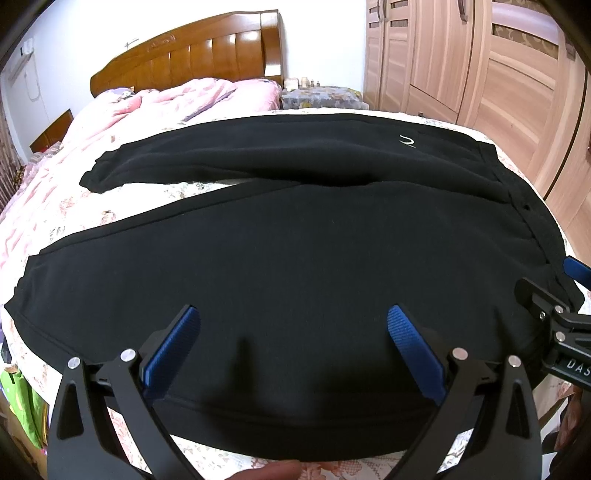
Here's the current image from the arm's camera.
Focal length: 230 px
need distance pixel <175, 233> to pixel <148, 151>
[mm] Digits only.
260
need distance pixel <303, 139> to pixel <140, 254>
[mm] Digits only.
249
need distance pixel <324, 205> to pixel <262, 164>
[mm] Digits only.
91
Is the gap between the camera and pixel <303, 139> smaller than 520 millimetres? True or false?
True
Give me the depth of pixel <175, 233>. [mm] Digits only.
204
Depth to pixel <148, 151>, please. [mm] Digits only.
337
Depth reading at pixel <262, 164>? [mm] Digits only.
243
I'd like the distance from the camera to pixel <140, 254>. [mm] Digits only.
192
